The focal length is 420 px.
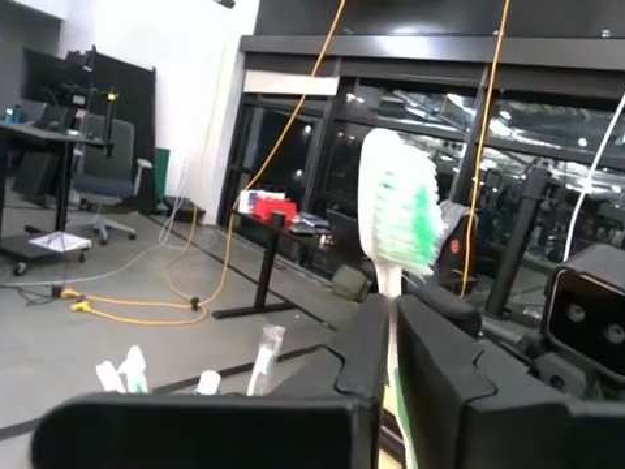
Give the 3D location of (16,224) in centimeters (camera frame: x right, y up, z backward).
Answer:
(-240.8, 7.9, -364.0)

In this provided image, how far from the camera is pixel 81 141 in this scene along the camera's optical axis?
3.033 metres

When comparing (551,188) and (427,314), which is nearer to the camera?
(427,314)

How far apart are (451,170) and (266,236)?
235.1cm

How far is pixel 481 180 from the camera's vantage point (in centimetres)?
343.3

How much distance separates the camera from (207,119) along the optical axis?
17.525 feet

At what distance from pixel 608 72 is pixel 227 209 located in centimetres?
423.0

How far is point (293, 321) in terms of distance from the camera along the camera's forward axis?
324.0 centimetres

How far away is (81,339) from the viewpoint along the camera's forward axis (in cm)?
238.7

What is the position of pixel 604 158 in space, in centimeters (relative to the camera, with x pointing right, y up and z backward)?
(214.4, 56.1, -289.4)

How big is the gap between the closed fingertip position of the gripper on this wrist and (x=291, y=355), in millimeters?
2723

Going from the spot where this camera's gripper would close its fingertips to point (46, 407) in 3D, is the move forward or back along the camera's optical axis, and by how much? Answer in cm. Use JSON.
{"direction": "forward", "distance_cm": 173.4}

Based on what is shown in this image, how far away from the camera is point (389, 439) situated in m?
0.703

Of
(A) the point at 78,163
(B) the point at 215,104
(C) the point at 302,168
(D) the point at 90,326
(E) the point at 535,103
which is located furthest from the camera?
(B) the point at 215,104

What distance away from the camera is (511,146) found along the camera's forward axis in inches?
129.38

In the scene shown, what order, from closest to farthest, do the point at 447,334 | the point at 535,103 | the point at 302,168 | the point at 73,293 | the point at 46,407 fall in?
1. the point at 447,334
2. the point at 46,407
3. the point at 73,293
4. the point at 535,103
5. the point at 302,168

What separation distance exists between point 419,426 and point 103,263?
382.8 centimetres

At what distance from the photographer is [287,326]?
313.7 centimetres

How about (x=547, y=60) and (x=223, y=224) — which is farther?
(x=223, y=224)

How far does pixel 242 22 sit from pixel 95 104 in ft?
8.210

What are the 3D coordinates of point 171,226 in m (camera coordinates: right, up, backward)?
(-1.614, 0.097, -5.013)

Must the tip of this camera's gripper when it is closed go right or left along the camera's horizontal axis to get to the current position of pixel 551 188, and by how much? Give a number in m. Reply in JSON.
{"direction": "right", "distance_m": 0.567}

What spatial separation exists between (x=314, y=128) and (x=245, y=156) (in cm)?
113.7

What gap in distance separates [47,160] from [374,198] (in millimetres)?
5138

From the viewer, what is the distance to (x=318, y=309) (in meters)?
3.579

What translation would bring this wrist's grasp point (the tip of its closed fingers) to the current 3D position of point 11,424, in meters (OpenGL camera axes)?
(-1.184, -0.715, -1.614)
